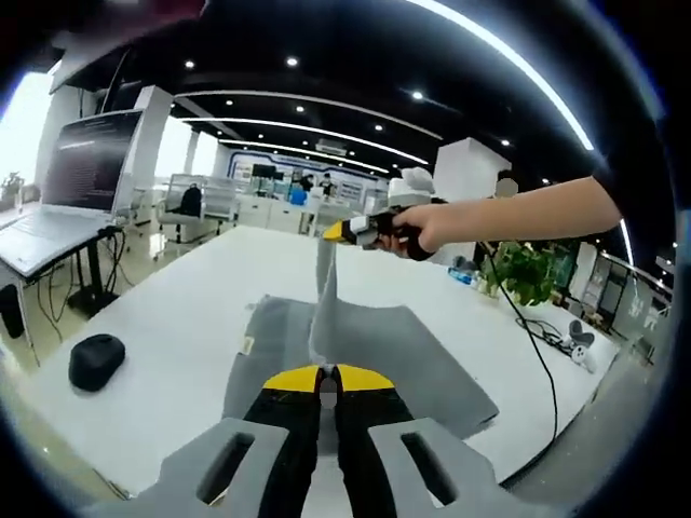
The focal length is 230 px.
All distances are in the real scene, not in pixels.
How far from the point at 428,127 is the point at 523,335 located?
13.861 ft

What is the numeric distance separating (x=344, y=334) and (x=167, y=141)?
5658 mm

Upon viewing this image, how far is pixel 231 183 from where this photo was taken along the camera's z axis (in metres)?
2.569

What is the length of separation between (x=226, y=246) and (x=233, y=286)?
0.321 metres

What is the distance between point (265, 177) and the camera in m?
5.433

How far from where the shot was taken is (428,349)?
1.319 feet

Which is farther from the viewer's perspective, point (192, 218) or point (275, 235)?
point (192, 218)

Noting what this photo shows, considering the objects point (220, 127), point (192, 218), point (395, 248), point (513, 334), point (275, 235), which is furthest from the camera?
point (220, 127)

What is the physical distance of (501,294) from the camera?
2.937ft

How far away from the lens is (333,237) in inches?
14.58

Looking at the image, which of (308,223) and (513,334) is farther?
(308,223)

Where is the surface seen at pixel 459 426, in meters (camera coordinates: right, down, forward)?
(0.160, 0.217, 0.213)

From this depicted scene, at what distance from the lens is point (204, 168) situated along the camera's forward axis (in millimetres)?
5042

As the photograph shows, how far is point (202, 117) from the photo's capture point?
399.8 cm

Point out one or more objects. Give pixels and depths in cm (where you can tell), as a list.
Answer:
- black mouse (96,360)
- green plant (529,270): 66.9 cm
- towel (410,356): 36.7 cm
- dark ceiling (324,65)

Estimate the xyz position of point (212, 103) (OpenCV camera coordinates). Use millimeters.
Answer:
(-2859, -3612, 3634)

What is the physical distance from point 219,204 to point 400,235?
2807mm

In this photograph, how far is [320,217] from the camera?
286.7cm
